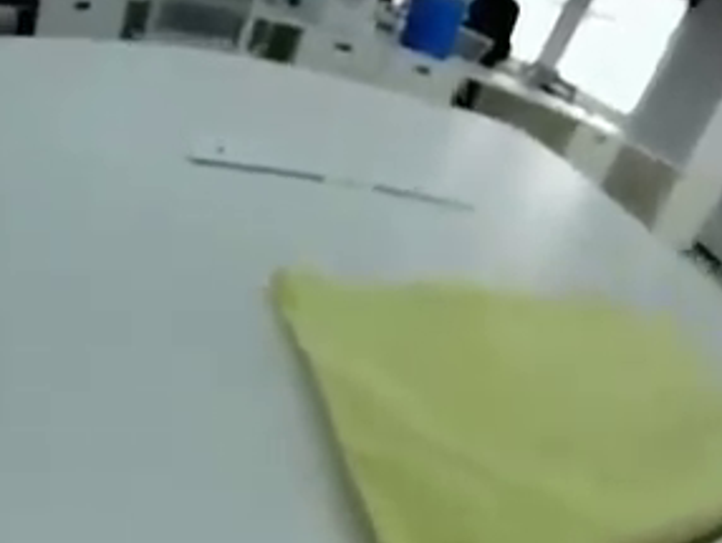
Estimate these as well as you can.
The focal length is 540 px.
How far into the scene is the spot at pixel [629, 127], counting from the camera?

The camera is 13.9 feet from the spot at pixel [629, 127].

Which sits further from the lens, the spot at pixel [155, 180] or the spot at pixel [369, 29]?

I'd go with the spot at pixel [369, 29].

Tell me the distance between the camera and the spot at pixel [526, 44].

The spot at pixel [526, 44] sits about 20.7 feet away.

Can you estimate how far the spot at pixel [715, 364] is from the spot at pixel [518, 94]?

Around 8.6 feet.

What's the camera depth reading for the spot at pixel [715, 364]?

1.4 feet from the camera.

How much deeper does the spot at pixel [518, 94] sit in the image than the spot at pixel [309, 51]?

Roughly 1.8 feet.

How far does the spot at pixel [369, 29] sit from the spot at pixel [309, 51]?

Somewhere around 1.0 feet.

